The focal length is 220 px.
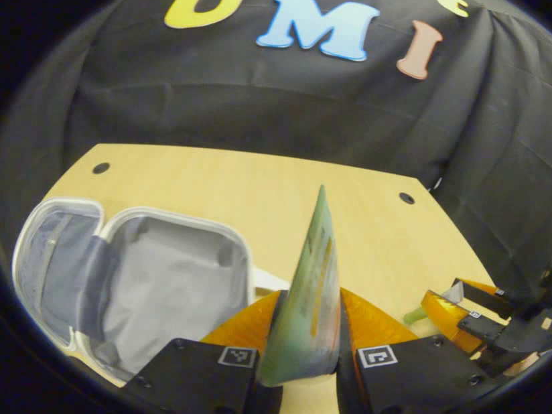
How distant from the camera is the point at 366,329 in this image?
0.227ft

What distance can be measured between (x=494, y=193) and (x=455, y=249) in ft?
1.65

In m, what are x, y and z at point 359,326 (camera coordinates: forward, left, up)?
(0.073, -0.033, -0.058)

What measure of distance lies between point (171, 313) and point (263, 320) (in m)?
0.23

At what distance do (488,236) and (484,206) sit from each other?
172mm

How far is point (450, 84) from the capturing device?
1.673 feet

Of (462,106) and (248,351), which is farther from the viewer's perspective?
(462,106)

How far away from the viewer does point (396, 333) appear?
0.198 feet

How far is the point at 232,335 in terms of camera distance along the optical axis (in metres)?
0.07

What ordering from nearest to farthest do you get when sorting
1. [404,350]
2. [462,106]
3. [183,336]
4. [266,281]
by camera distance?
[404,350], [183,336], [266,281], [462,106]

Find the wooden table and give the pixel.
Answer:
(257, 182)

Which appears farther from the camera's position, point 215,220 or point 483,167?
point 483,167

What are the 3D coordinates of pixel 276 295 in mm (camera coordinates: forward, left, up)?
(111, 1, -56)

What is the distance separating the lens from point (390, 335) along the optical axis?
0.06m

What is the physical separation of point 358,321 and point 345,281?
247 millimetres

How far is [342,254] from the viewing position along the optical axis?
34.4 cm

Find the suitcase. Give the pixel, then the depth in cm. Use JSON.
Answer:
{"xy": [149, 282], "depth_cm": 25.8}

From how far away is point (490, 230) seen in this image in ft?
1.92

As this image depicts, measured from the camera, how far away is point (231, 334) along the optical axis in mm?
70
